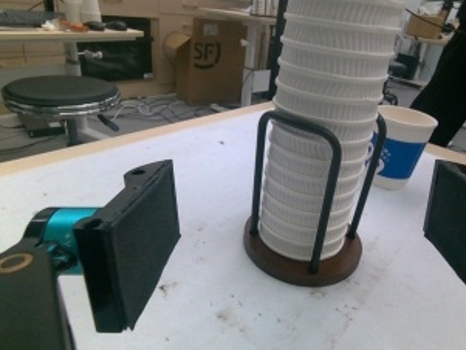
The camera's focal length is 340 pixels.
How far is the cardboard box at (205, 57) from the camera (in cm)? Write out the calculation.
True size ≈ 61.6 cm
Opposite edges: (205, 19), (205, 102)
Size in pixels = 102 - 19 = 83 px
Distance from the camera = focal length · true size / size in pixels = 340 · 61.6 / 83 = 252.3 cm
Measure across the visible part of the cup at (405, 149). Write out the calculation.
True size ≈ 10.2 cm
Opposite edges: (402, 187), (409, 109)
Size in pixels = √((409 - 402)² + (187 - 109)²) = 78 px
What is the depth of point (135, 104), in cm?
254.9
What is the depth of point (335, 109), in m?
0.217
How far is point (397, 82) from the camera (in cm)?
368.2
